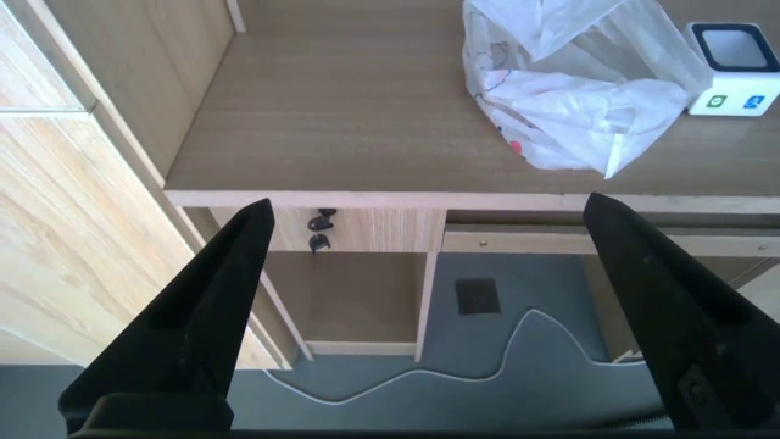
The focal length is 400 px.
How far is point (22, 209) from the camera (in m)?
0.446
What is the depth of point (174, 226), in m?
0.476
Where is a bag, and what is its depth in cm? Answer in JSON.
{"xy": [558, 92], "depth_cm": 39.1}
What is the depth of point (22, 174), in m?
0.401
